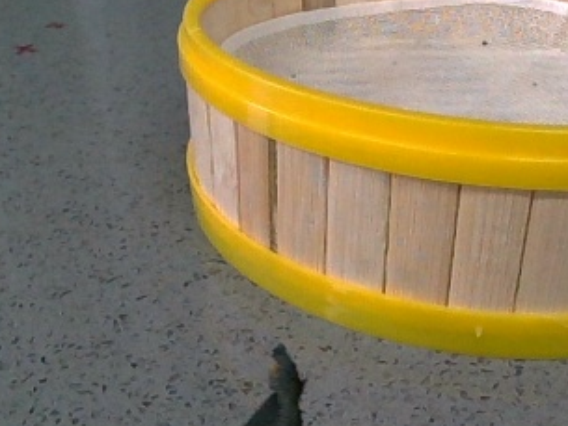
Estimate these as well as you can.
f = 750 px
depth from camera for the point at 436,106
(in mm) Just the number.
281

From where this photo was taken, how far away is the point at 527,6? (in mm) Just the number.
355

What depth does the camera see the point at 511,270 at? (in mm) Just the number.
184

